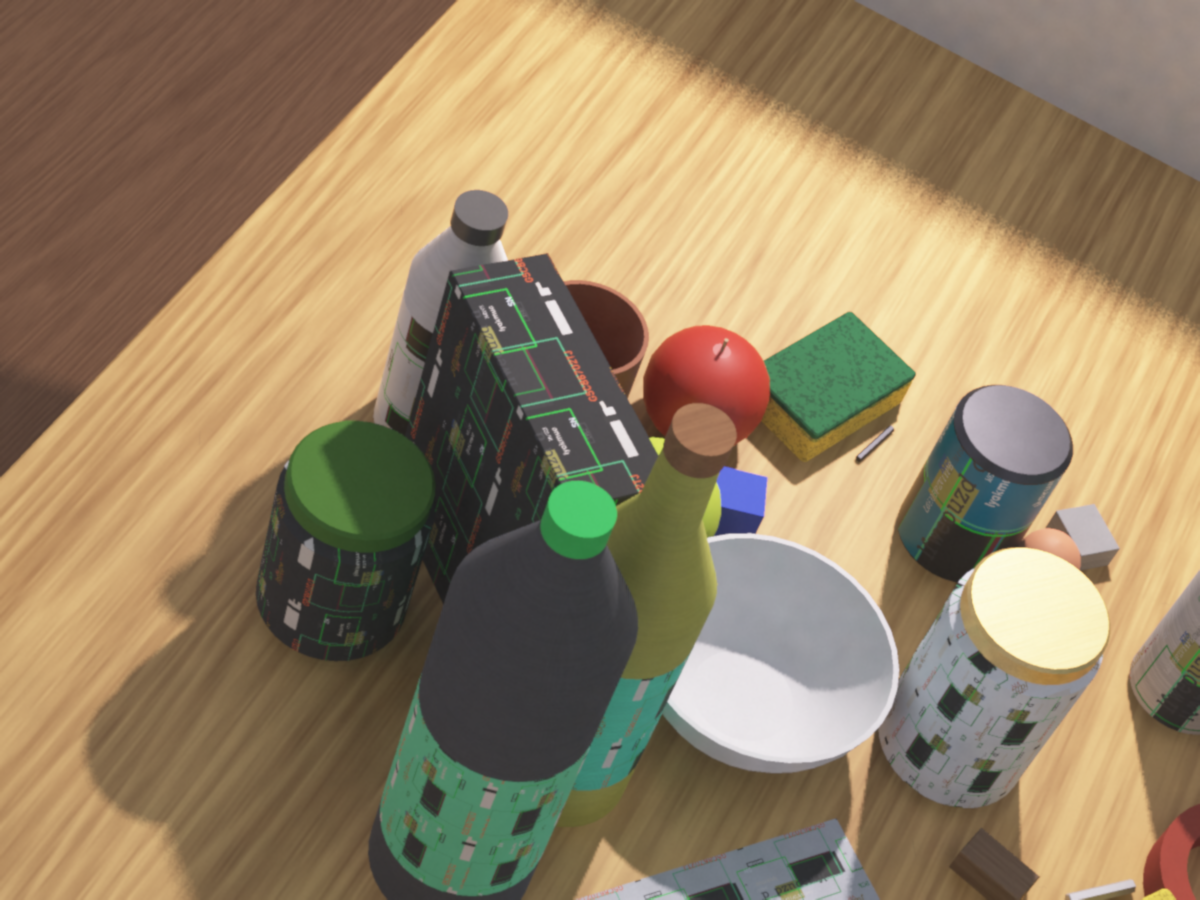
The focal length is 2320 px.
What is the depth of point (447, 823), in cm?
112.0
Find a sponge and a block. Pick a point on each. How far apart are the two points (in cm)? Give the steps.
Sponge: pixel (832, 385), depth ≈ 145.7 cm
Block: pixel (741, 501), depth ≈ 138.1 cm
Difference across the image ≈ 9.4 cm
Depth difference = 145.7 - 138.1 = 7.6 cm
Distance = √(difference across the image² + depth difference²) = √(9.4² + 7.6²) = 12.1 cm
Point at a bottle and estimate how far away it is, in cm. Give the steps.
Pixel: (506, 706)
Opposite edges: (423, 670), (598, 726)
Apparent span = √((598 - 423)² + (726 - 670)²) = 184 px
Actual span ≈ 8.5 cm
Distance = focal length · actual span / apparent span = 2320 · 8.5 / 184 = 107.2 cm
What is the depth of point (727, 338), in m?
1.405
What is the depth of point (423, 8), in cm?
290.8
